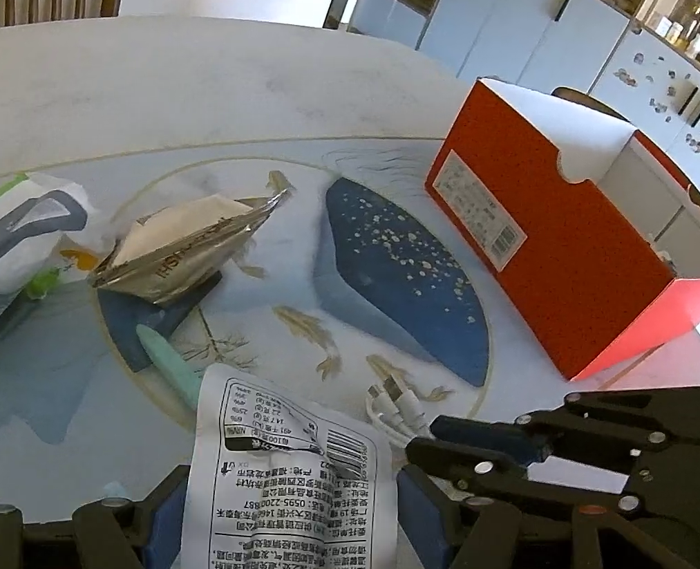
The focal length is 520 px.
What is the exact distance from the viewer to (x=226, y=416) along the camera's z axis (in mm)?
145

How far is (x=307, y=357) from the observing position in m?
0.269

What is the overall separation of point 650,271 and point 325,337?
197 millimetres

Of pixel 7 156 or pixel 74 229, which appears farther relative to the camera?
pixel 7 156

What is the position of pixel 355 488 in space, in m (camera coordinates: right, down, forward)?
(0.002, 0.058, 0.141)

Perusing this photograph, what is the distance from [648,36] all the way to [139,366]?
2201 mm

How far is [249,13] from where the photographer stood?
48.76 inches

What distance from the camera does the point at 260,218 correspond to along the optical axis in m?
0.240

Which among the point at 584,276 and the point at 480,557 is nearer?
the point at 480,557

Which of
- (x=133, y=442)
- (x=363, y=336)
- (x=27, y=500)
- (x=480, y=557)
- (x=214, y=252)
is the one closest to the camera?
(x=480, y=557)

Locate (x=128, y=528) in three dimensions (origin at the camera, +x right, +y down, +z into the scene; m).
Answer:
(-0.044, 0.049, 0.090)

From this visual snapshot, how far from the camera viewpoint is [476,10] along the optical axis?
228.0cm

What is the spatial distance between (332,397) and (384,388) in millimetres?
31

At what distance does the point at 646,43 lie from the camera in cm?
166.7

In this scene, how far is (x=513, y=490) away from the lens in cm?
17.1

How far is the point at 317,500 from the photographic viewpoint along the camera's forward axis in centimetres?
13.0

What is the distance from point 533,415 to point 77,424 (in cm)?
20.1

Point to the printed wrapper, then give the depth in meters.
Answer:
[289, 501], 0.128 meters
